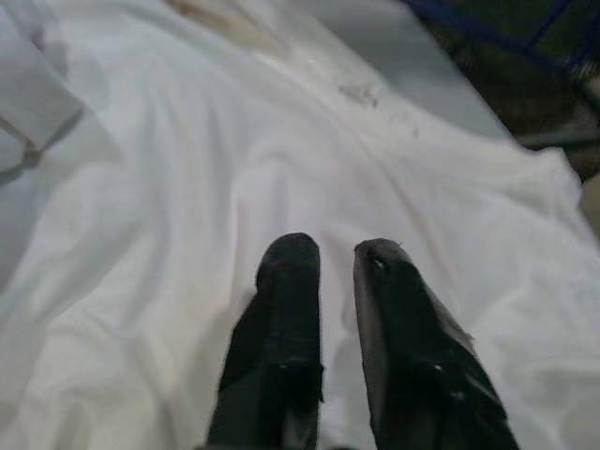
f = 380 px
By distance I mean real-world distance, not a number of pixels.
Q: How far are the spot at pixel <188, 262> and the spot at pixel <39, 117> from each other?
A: roughly 0.079 metres
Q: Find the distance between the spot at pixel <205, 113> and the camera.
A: roughly 0.165 metres
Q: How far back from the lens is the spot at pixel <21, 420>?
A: roughly 0.103 metres
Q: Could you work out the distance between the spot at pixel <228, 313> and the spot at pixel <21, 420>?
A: roughly 0.062 metres
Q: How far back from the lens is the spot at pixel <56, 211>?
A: roughly 0.134 metres
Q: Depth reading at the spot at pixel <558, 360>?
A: roughly 0.129 metres
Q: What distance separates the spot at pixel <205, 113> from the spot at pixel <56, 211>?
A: roughly 0.070 metres
